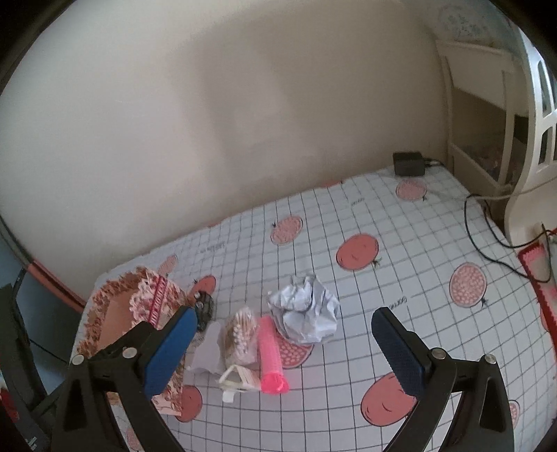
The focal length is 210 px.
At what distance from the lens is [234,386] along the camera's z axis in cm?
21.5

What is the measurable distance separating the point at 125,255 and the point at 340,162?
80.5cm

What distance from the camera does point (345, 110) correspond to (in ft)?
1.332

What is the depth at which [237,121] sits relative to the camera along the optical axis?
419 millimetres

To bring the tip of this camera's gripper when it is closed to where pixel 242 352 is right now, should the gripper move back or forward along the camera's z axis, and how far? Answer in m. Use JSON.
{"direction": "forward", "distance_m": 0.104}

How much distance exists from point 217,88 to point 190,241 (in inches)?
14.98

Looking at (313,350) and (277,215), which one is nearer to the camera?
(313,350)

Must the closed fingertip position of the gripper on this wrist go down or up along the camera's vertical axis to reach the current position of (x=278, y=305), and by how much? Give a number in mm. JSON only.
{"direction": "down", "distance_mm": 41}

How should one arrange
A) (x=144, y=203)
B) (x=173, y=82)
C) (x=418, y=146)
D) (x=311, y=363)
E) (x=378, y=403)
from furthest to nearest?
(x=144, y=203), (x=418, y=146), (x=173, y=82), (x=311, y=363), (x=378, y=403)

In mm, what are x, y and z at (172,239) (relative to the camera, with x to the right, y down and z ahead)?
(-346, -4, 634)

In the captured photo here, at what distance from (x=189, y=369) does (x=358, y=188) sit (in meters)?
0.457

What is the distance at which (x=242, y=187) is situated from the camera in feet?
1.765

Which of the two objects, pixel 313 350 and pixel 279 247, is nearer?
pixel 313 350

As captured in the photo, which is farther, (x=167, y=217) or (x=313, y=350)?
(x=167, y=217)

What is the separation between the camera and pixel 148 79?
310mm

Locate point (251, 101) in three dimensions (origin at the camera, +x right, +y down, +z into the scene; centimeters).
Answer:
(-6.0, -30.2, 38.8)

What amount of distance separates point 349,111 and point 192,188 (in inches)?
17.26

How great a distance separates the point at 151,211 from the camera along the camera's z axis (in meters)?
0.558

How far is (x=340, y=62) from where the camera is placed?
325 millimetres

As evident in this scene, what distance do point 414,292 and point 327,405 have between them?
0.183 metres

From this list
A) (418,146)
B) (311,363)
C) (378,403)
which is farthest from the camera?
(418,146)

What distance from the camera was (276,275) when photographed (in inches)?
13.90

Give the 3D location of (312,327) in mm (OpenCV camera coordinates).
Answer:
(38, 98, 225)

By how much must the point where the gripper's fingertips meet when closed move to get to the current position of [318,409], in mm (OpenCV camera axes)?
(46, 165, 62)

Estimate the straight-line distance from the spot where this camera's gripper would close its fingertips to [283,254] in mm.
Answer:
247

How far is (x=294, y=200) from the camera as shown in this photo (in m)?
0.464

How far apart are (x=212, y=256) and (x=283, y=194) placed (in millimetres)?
248
